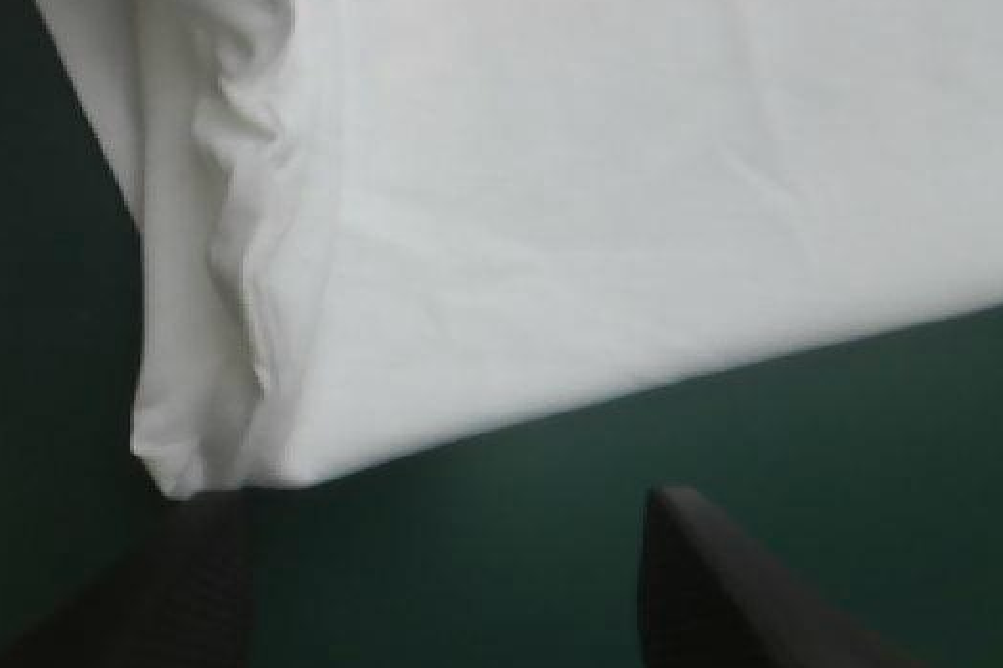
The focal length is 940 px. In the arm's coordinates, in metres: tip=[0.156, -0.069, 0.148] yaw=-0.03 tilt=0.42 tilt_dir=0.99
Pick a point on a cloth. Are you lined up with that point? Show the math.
Cloth: at (471, 163)
Spot straight below the gripper: (366, 460)
Offset right in the picture ~ 0.025 m
Offset up in the picture ~ 0.062 m
Picture right, in the arm's axes = (cos(yaw), sin(yaw)) = (cos(-0.03), sin(-0.03)) = (1.000, -0.030)
Picture up, in the arm's axes = (-sin(yaw), cos(yaw)) = (0.030, 1.000)
Move = offset right * picture right + offset up * picture up = 0.025 * (1.000, -0.030) + 0.062 * (0.030, 1.000) = (0.027, 0.061) m
Target = tip + move = (0.156, -0.069) + (0.027, 0.061) = (0.183, -0.008) m
Distance to move = sqrt(0.027**2 + 0.061**2) = 0.067 m
Lined up (within 0.02 m)? 0.067 >= 0.02, so no
